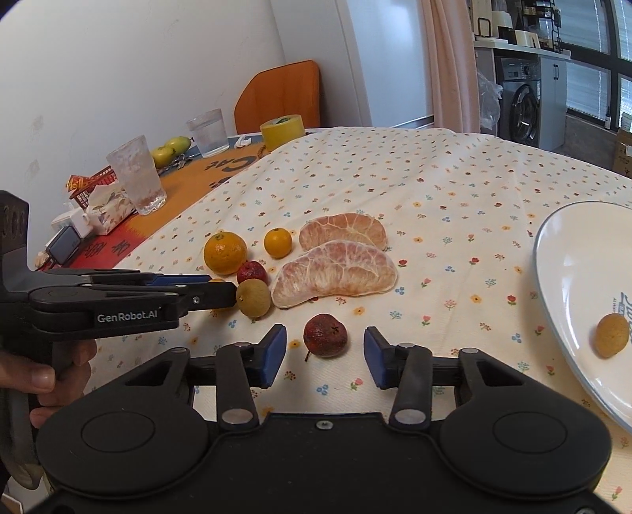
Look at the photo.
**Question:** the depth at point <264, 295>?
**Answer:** 8 in.

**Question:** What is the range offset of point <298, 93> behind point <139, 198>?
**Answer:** 22 in.

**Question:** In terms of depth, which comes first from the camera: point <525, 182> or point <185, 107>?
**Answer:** Point <525, 182>.

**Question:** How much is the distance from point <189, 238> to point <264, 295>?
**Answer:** 7 in.

